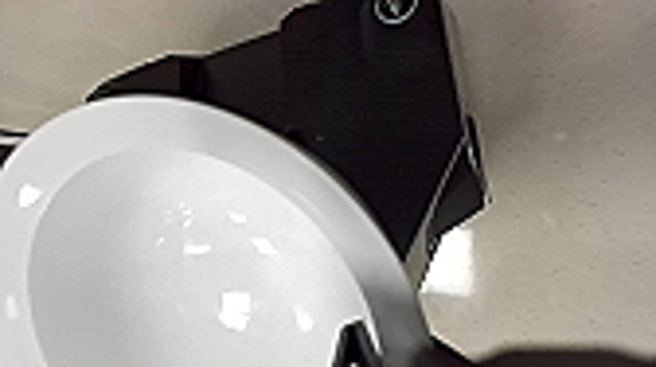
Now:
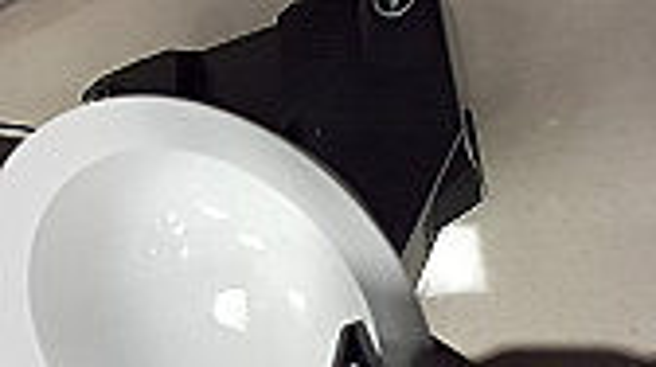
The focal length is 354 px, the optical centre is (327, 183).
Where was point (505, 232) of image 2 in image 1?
[496, 239]
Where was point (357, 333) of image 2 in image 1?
on the gripper
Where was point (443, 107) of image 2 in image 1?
[439, 116]
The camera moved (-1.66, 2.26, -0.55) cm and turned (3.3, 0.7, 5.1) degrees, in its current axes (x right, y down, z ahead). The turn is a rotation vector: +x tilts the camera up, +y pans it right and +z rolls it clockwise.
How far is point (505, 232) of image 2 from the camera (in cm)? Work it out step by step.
Same point in image 1: (496, 239)
Lens distortion: small
With the camera's turn undone = (496, 239) rotated by (-3.3, -0.7, -5.1) degrees = (498, 245)
Disparity in y = 245 - 232 = 13 px
Pixels from centre = 245 - 183 = 62 px
Depth = (focal length * move down - pixels from centre * move ahead) / disparity = (354 * 2.26 - 62 * (-0.55)) / 13 = (800.04 - (-34.1)) / 13 = 834.14 / 13 = 64.2 cm
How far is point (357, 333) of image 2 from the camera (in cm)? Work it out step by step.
Same point in image 1: it moves with the camera, so can't triangulate
Estimated depth ≈ 12.9 cm
